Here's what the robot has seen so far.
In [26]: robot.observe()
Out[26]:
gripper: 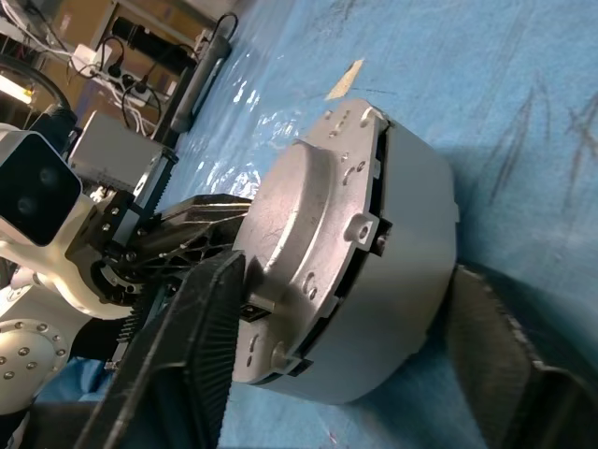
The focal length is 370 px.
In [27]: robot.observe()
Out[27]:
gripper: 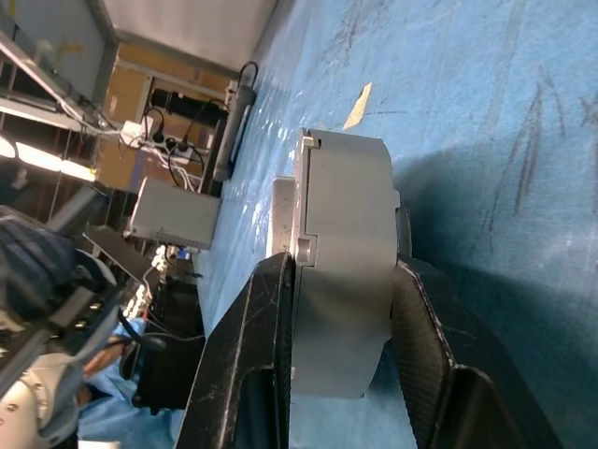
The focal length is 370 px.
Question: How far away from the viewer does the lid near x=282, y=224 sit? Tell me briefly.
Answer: It's roughly 10.3 centimeters from the lens.

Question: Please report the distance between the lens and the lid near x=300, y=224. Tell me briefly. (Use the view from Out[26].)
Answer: Close to 9.7 centimeters.

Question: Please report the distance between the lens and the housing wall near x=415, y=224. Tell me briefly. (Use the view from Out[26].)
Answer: The housing wall near x=415, y=224 sits about 8.8 centimeters away.

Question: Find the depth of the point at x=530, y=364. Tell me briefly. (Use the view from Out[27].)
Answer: 8.4 centimeters, roughly.

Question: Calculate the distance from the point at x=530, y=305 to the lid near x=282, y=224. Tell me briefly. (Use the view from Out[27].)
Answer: roughly 6.5 centimeters

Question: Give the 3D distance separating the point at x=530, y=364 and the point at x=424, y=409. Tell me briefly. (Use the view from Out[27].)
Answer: Roughly 3.4 centimeters in a straight line.

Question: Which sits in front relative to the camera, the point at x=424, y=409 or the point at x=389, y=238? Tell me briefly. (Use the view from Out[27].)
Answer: The point at x=424, y=409 is closest.

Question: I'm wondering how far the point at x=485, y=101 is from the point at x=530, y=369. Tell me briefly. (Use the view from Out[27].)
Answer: Just about 8.0 centimeters.

